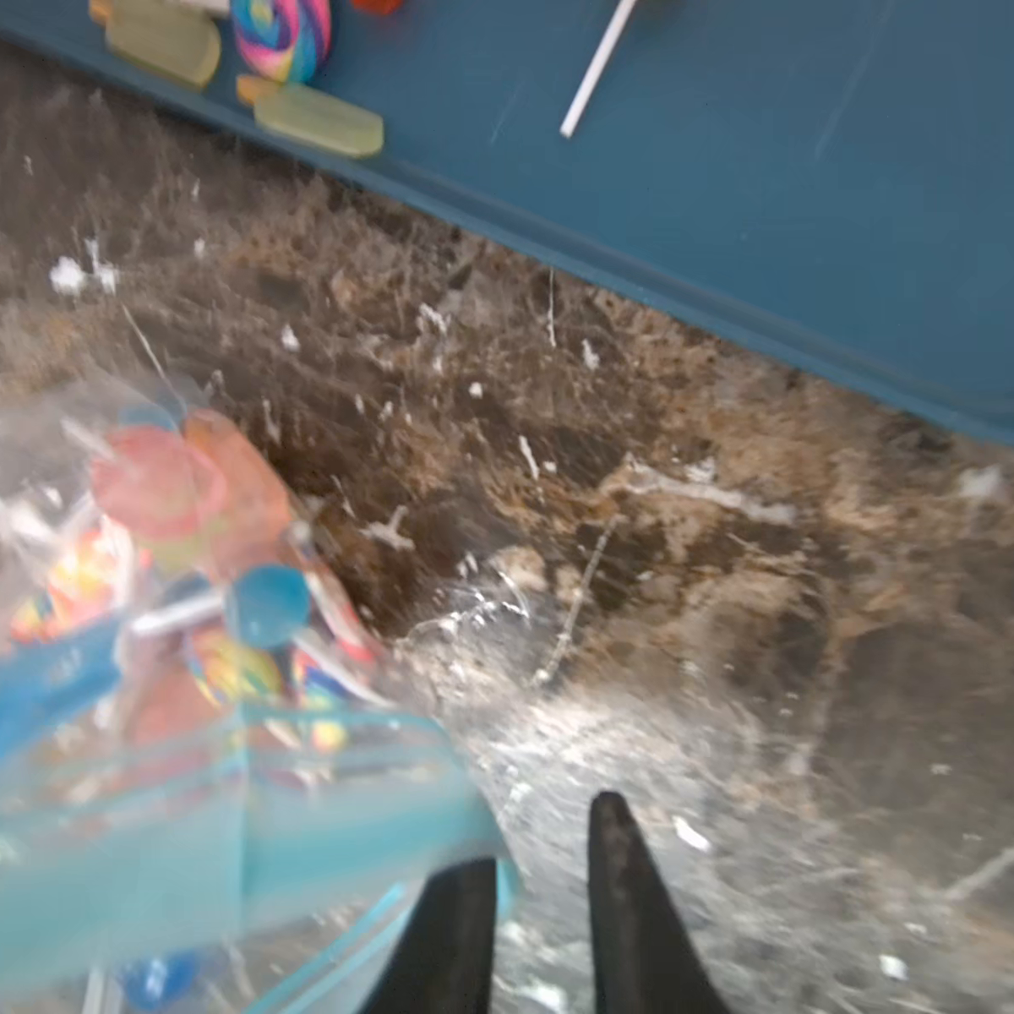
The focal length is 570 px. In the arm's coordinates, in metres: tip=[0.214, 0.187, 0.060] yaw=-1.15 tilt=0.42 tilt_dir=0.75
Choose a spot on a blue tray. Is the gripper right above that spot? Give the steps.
Blue tray: pixel (981, 205)
Going straight down, the gripper lands at: (572, 702)
Offset right in the picture ≈ 0.086 m
Offset up in the picture ≈ 0.108 m
Picture right, in the arm's axes = (cos(yaw), sin(yaw)) = (cos(-1.15), sin(-1.15)) = (0.408, -0.913)
Picture up, in the arm's axes = (-sin(yaw), cos(yaw)) = (0.913, 0.408)
Move = offset right × picture right + offset up × picture up = 0.086 × (0.408, -0.913) + 0.108 × (0.913, 0.408) = (0.134, -0.034) m
New position = tip + move = (0.214, 0.187) + (0.134, -0.034) = (0.348, 0.153) m
Distance to move = √(0.134² + (-0.034)²) = 0.138 m
Lined up (within 0.02 m)? 0.138 ≥ 0.02, so no
